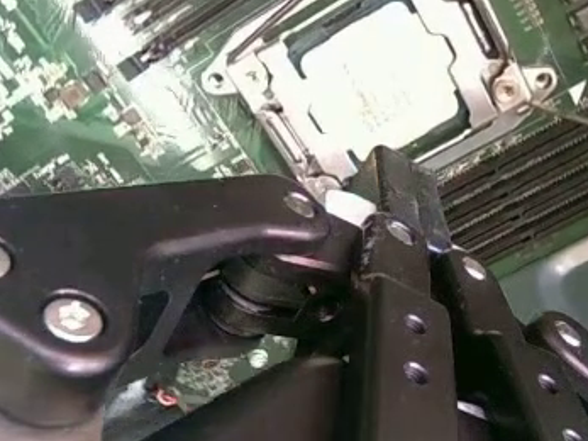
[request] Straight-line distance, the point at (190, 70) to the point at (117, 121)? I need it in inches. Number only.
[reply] 1.3
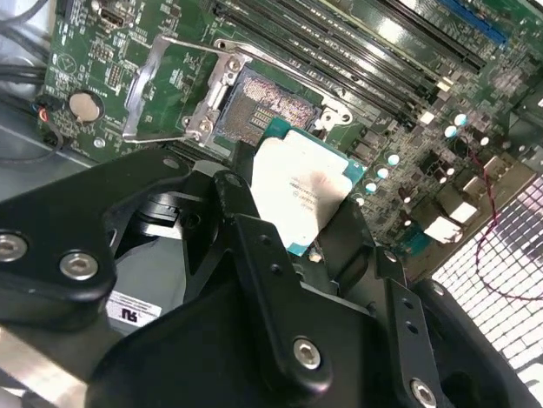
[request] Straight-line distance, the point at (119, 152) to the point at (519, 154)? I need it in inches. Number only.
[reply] 11.2
